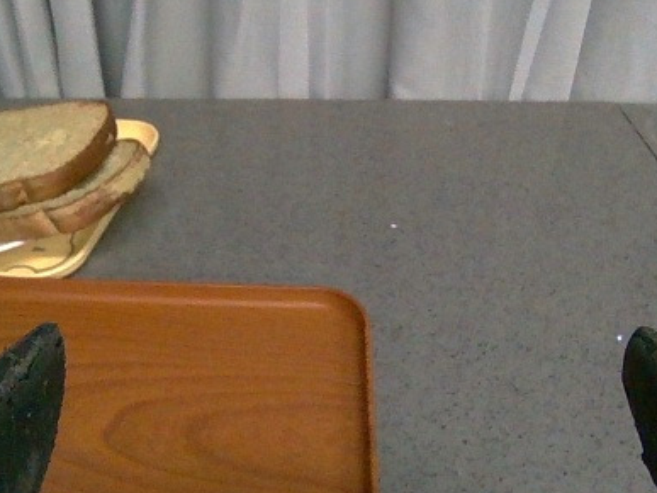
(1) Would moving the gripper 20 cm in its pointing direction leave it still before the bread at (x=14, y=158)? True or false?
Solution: true
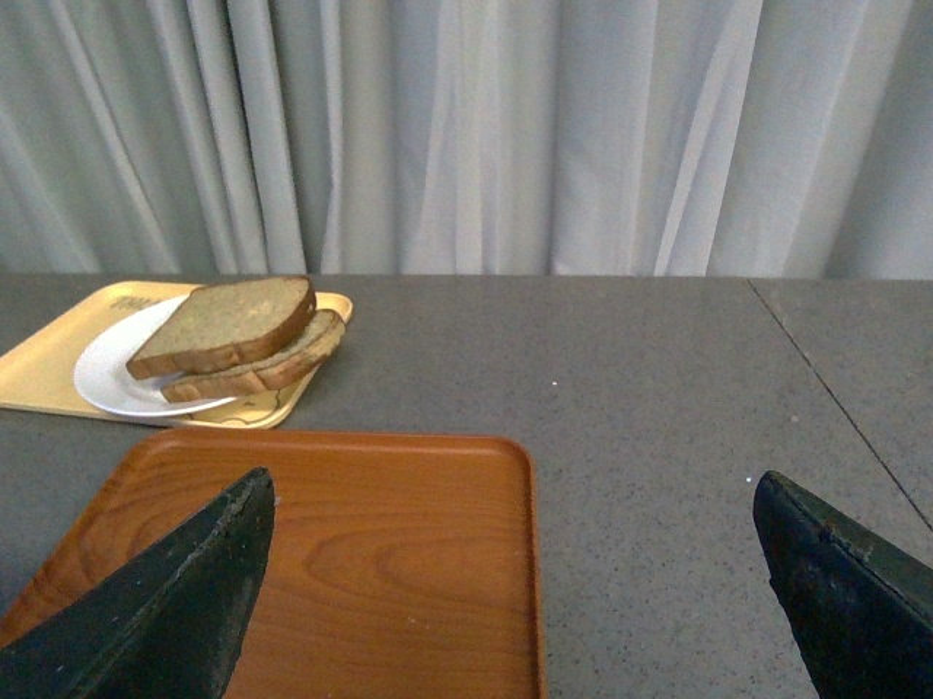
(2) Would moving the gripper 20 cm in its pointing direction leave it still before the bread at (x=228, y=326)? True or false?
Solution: true
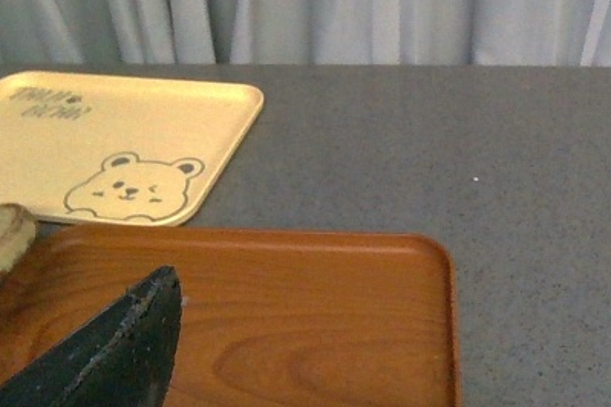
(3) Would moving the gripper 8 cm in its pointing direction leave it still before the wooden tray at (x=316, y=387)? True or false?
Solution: true
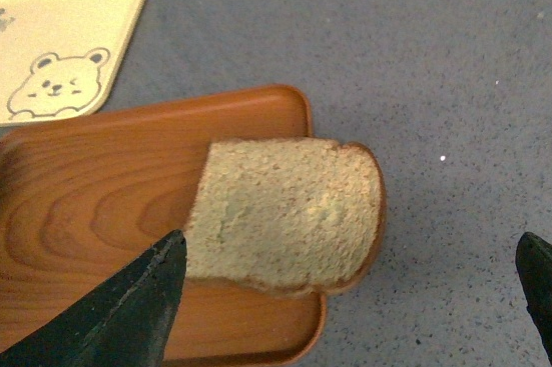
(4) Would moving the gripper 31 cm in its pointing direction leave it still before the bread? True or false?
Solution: false
